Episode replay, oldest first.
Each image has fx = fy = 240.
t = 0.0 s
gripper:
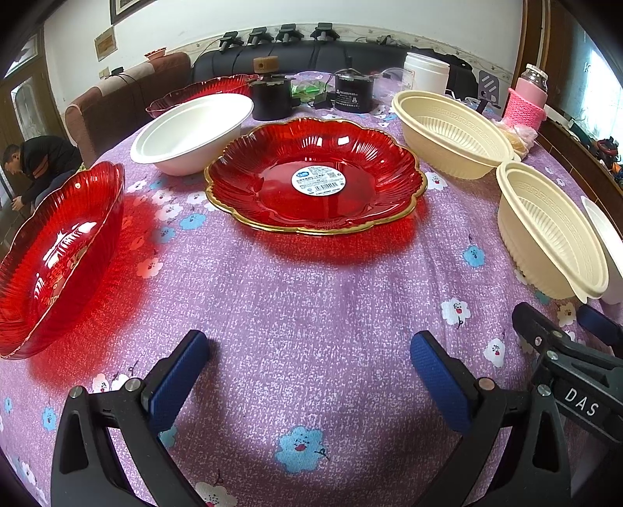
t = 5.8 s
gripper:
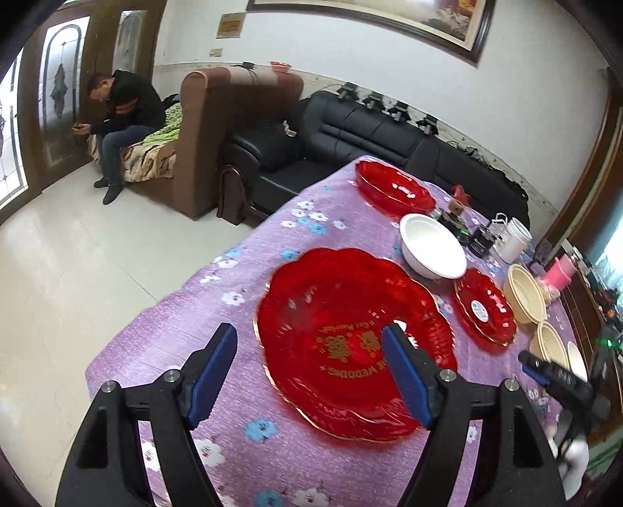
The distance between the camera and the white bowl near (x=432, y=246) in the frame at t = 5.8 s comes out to 15.0 inches.
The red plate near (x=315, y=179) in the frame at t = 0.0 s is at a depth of 7.3 inches.
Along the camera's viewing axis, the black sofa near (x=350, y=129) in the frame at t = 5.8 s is 53.5 inches out.
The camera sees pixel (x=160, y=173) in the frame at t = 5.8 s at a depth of 46.6 inches.
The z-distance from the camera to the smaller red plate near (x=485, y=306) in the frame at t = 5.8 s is 13.5 inches.
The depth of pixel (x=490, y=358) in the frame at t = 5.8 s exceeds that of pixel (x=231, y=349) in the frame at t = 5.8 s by 6.4 inches.
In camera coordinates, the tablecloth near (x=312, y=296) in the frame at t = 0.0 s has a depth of 5.0 inches.
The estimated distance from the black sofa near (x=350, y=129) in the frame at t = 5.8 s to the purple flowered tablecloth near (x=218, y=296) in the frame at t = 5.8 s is 58.6 inches.
